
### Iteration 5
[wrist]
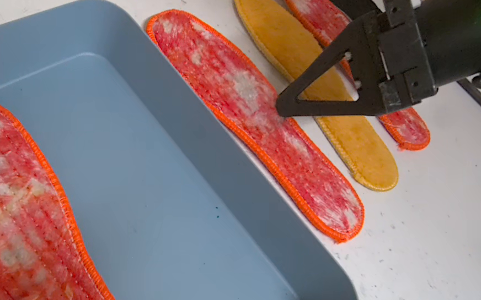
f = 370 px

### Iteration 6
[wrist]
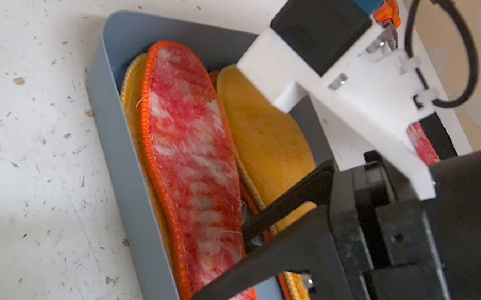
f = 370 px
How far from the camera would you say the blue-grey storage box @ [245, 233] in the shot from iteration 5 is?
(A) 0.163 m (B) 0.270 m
(B) 0.270 m
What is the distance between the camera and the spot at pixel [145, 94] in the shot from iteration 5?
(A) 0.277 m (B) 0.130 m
(A) 0.277 m
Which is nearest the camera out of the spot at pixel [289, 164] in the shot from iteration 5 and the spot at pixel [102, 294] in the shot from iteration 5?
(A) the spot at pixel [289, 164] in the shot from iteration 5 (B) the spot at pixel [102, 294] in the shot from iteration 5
(B) the spot at pixel [102, 294] in the shot from iteration 5
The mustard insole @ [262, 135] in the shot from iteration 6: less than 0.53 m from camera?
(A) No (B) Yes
(B) Yes
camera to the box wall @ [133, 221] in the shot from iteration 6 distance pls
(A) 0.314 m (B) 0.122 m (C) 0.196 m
(C) 0.196 m
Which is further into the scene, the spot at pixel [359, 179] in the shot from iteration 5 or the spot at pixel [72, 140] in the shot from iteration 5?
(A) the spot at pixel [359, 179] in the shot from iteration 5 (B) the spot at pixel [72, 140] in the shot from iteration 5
(A) the spot at pixel [359, 179] in the shot from iteration 5
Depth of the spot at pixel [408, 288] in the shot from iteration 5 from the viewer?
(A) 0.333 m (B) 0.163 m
(A) 0.333 m
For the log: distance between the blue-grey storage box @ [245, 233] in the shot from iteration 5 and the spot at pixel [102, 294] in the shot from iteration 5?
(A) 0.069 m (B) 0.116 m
(B) 0.116 m
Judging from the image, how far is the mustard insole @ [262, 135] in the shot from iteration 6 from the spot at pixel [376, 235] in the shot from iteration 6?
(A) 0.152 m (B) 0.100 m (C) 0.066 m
(A) 0.152 m
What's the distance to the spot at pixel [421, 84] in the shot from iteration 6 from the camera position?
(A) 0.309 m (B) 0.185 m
(B) 0.185 m
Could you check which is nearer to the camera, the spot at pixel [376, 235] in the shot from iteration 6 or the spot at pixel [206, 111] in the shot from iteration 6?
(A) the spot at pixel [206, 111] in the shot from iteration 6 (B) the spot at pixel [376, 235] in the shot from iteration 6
(B) the spot at pixel [376, 235] in the shot from iteration 6
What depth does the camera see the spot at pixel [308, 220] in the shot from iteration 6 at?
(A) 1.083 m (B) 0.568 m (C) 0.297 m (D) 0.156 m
(D) 0.156 m
